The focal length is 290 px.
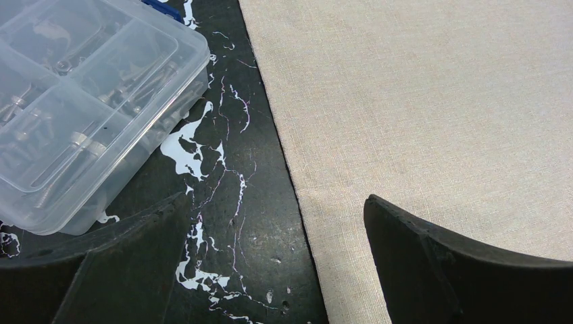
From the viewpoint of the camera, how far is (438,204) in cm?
19.7

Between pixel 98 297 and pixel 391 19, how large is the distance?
0.942ft

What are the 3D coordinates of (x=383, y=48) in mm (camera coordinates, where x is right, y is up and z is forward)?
(86, 98, 245)

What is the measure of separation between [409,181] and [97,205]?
0.640 ft

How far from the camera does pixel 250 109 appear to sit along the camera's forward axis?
20.9cm

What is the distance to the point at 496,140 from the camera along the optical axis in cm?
22.2

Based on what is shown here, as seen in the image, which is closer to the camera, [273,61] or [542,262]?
[542,262]

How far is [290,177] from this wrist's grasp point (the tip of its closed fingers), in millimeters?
45

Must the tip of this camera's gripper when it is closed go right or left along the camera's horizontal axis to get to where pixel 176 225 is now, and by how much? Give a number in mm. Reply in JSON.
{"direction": "left", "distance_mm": 44}

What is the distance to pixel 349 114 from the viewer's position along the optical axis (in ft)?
0.71

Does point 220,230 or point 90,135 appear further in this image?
point 220,230

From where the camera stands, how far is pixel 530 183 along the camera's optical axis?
0.692 feet

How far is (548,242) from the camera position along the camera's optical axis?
195 mm

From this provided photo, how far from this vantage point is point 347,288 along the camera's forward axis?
170 millimetres

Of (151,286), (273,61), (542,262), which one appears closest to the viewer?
(542,262)

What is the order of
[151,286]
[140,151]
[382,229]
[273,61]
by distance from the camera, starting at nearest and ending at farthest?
[151,286] → [382,229] → [140,151] → [273,61]

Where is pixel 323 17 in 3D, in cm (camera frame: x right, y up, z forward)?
(3.6, 12.7, 25.1)

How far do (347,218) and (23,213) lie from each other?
16.6 cm

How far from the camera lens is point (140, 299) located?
0.317ft

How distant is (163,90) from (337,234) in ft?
0.44

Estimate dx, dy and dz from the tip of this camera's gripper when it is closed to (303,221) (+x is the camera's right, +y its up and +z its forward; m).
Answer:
(0.016, -0.017, 0.033)

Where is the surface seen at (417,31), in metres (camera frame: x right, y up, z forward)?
(0.122, 0.119, 0.258)

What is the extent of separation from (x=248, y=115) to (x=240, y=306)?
12.2cm

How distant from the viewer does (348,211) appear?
188 mm

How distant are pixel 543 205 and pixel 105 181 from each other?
28.6cm

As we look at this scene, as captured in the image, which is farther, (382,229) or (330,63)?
(330,63)

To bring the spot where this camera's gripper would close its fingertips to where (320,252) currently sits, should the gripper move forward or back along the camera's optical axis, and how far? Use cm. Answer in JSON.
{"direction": "forward", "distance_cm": 2.7}
